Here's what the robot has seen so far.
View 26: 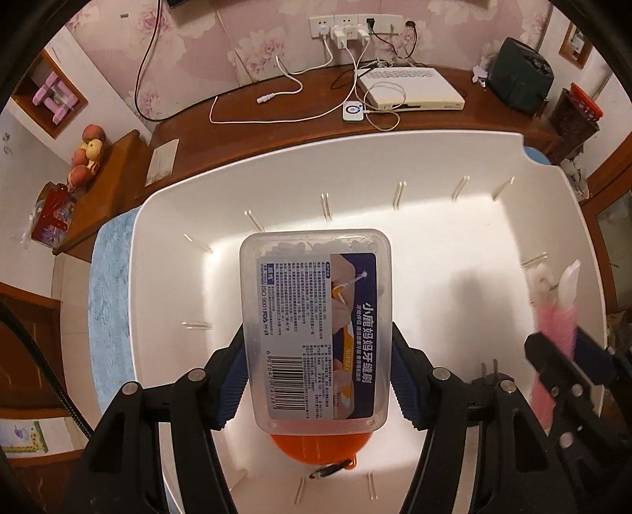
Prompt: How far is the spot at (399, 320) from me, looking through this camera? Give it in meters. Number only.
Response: 0.178

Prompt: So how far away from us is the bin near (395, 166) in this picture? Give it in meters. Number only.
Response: 0.150

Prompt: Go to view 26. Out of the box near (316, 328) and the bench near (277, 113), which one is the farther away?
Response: bench

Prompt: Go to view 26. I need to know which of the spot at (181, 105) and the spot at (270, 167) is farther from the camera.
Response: spot at (181, 105)

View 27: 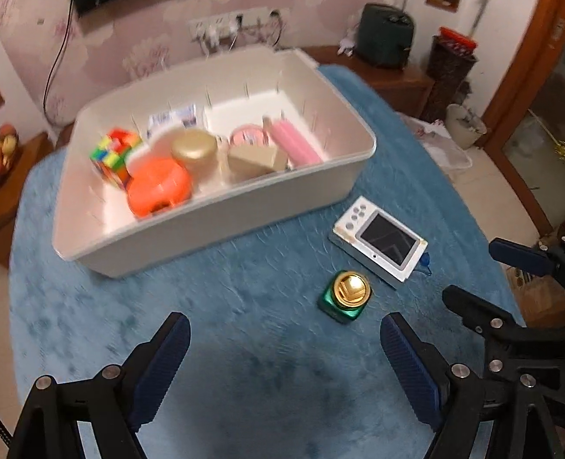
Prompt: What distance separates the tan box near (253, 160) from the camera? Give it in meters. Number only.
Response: 0.249

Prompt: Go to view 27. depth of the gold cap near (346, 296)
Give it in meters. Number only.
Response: 0.207

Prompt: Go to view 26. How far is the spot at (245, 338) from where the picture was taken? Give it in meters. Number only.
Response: 0.090

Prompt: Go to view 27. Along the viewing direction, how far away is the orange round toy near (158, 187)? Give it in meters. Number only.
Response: 0.252

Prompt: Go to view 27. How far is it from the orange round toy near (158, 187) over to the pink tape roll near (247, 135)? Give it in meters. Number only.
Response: 0.131

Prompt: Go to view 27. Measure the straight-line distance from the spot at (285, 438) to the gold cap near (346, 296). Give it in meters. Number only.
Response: 0.142

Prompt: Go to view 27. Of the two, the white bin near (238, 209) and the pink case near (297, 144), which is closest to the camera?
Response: white bin

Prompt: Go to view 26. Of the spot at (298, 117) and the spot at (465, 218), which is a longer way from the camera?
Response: spot at (298, 117)

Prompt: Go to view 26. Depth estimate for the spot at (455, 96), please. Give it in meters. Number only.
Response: 0.559

